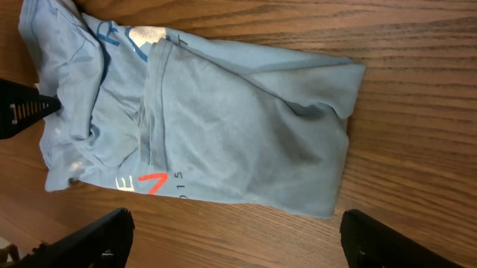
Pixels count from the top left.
the cloth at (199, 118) depth estimate: 10in
the cloth left/right of gripper: left
